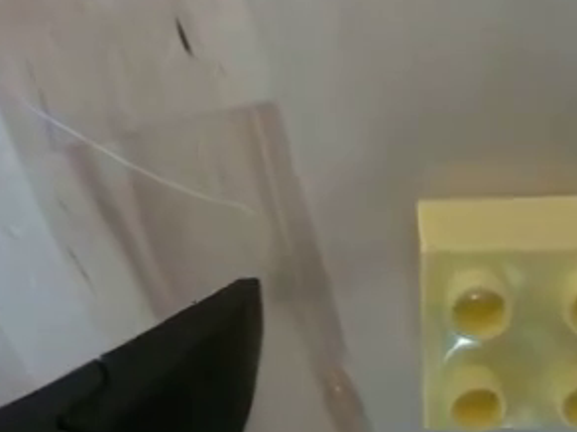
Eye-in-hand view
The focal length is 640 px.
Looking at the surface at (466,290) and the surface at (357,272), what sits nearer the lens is the surface at (466,290).
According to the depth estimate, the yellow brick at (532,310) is 90 mm from the camera.
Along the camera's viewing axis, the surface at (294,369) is 122 mm out.
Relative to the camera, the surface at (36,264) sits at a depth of 120 mm.
